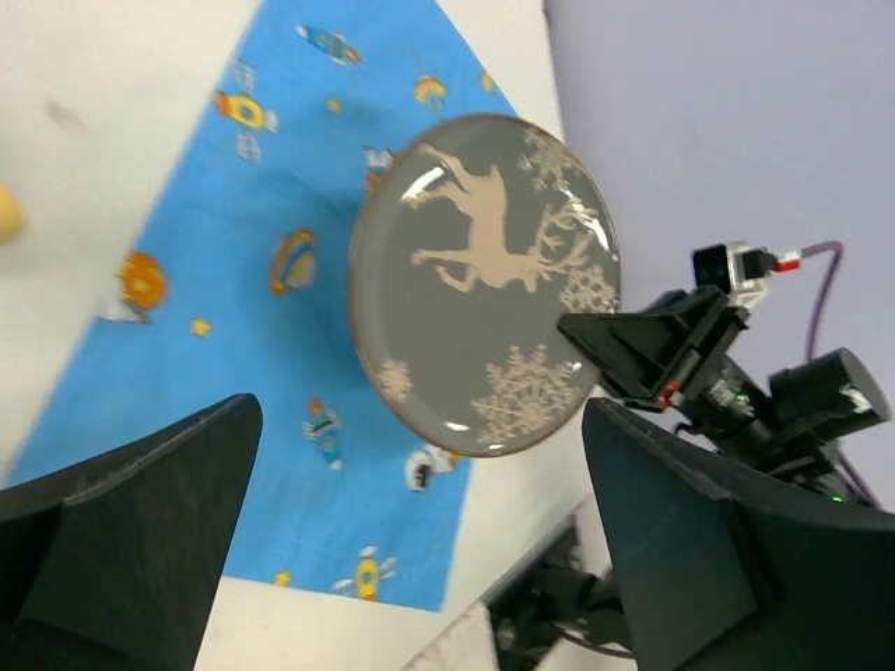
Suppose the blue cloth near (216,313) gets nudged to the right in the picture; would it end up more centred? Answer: Yes
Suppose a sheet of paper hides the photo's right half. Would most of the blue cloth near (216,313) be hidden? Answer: No
